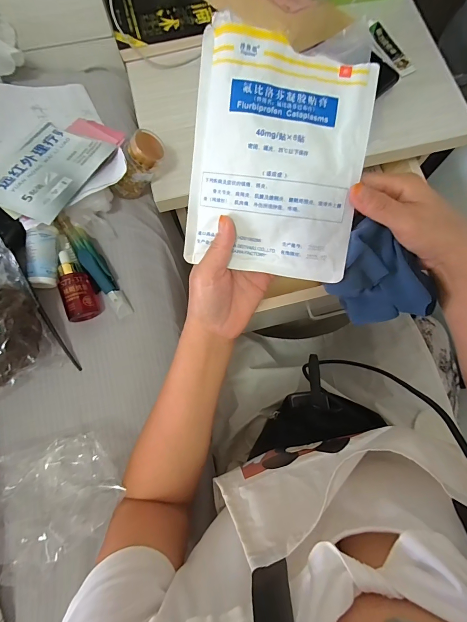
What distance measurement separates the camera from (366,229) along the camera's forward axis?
26.8cm

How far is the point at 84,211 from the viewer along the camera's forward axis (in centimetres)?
38.1

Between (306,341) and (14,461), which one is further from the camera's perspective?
(306,341)

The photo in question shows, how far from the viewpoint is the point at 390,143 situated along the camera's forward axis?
0.562 m

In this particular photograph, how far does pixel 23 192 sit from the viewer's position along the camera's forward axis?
13.89 inches

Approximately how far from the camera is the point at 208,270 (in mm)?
272

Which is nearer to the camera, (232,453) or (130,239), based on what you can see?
(130,239)

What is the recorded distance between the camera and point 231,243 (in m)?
0.274

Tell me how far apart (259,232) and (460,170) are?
0.518 metres

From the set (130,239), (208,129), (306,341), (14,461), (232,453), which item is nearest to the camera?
(208,129)

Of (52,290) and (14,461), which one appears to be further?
(52,290)

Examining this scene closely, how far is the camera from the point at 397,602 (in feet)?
0.564

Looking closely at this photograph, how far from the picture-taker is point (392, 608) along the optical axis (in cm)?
16.9

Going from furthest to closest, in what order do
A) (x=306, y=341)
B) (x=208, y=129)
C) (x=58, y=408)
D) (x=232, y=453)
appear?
(x=306, y=341), (x=232, y=453), (x=58, y=408), (x=208, y=129)

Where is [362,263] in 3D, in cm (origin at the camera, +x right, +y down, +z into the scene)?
(11.8, -4.4, 28.1)

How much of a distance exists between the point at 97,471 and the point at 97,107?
1.577ft

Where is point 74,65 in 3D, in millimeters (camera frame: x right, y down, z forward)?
(-249, -384, 479)

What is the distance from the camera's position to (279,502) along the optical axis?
246 mm

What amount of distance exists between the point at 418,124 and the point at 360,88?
1.205ft

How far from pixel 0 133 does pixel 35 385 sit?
1.059 feet

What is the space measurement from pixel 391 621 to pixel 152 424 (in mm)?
228

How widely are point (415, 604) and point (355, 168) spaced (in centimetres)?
29.6

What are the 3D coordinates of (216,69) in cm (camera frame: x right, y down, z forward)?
(-1.3, -19.2, 24.4)
